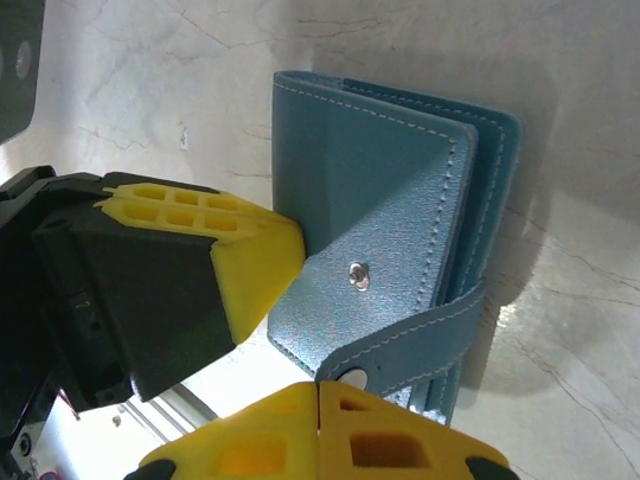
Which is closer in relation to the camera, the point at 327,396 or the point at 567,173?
the point at 327,396

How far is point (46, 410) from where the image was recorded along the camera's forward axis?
13.9 cm

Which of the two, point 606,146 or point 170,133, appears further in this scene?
point 170,133

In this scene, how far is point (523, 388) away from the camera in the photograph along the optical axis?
13.7cm

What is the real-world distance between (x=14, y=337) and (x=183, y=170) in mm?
120

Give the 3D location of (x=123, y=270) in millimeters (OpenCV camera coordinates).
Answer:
(-52, 8, 123)

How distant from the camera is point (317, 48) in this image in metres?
0.15

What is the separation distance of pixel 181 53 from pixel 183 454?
17.1 centimetres

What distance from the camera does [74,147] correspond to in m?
0.29

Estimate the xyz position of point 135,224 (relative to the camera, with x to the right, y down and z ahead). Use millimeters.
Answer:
(-50, -4, 126)

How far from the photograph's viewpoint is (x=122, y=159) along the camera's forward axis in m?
0.26

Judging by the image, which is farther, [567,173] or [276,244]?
[276,244]

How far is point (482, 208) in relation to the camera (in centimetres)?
11.6

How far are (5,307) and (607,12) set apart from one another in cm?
15.1

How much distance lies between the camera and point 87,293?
127mm

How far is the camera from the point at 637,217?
105mm

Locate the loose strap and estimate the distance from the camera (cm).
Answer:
(411, 345), 11.3 cm

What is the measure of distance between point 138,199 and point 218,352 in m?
0.05
